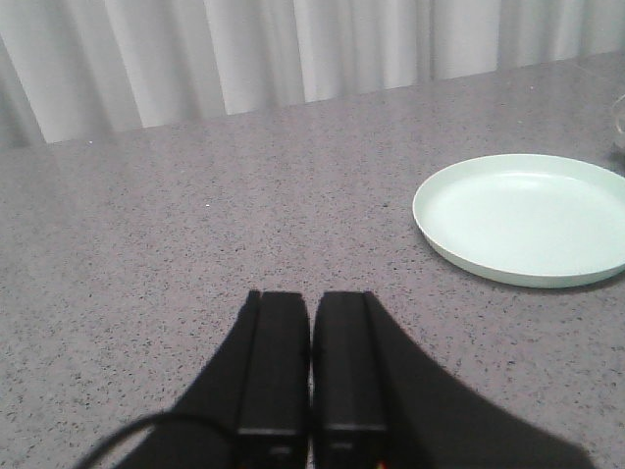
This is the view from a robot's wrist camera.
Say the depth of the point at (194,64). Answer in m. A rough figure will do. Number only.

0.72

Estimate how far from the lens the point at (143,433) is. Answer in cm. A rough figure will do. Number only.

29

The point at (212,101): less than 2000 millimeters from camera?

Yep.

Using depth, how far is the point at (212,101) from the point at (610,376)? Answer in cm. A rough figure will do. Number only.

64

